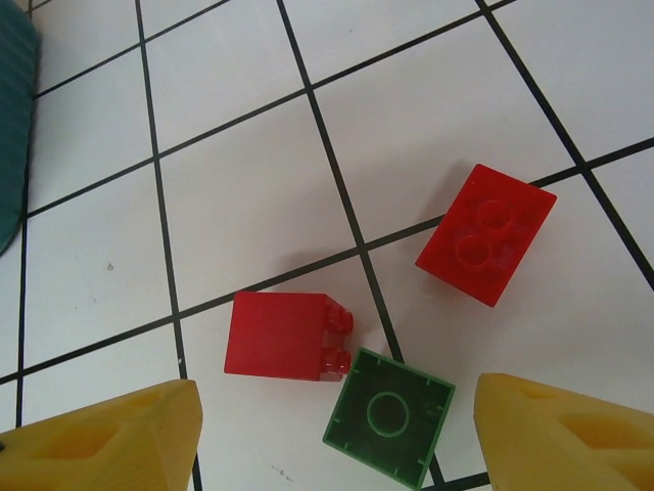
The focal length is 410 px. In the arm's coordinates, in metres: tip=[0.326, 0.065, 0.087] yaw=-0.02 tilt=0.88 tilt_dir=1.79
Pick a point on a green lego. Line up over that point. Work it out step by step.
Green lego: pixel (390, 414)
Where the gripper would land: (369, 401)
Offset right in the picture ≈ 0.007 m
Offset up in the picture ≈ -0.004 m
Picture right, in the arm's axes = (cos(yaw), sin(yaw)) = (cos(-0.02), sin(-0.02)) = (1.000, -0.020)
Picture up, in the arm's axes = (-sin(yaw), cos(yaw)) = (0.020, 1.000)
Move = offset right * picture right + offset up * picture up = 0.007 * (1.000, -0.020) + (-0.004) * (0.020, 1.000) = (0.007, -0.004) m
Goal = tip + move = (0.326, 0.065) + (0.007, -0.004) = (0.333, 0.061) m
Distance to move = sqrt(0.007^2 + (-0.004)^2) = 0.008 m
Lined up already (within 0.02 m)? 0.008 < 0.02, so yes
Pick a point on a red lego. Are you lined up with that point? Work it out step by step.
Red lego: pixel (286, 336)
Where the gripper would land: (369, 401)
Offset right in the picture ≈ -0.031 m
Offset up in the picture ≈ 0.024 m
Picture right, in the arm's axes = (cos(yaw), sin(yaw)) = (cos(-0.02), sin(-0.02)) = (1.000, -0.020)
Picture up, in the arm's axes = (-sin(yaw), cos(yaw)) = (0.020, 1.000)
Move = offset right * picture right + offset up * picture up = -0.031 * (1.000, -0.020) + 0.024 * (0.020, 1.000) = (-0.031, 0.025) m
Goal = tip + move = (0.326, 0.065) + (-0.031, 0.025) = (0.295, 0.090) m
Distance to move = sqrt((-0.031)^2 + 0.025^2) = 0.040 m
Lined up (within 0.02 m)? 0.040 >= 0.02, so no
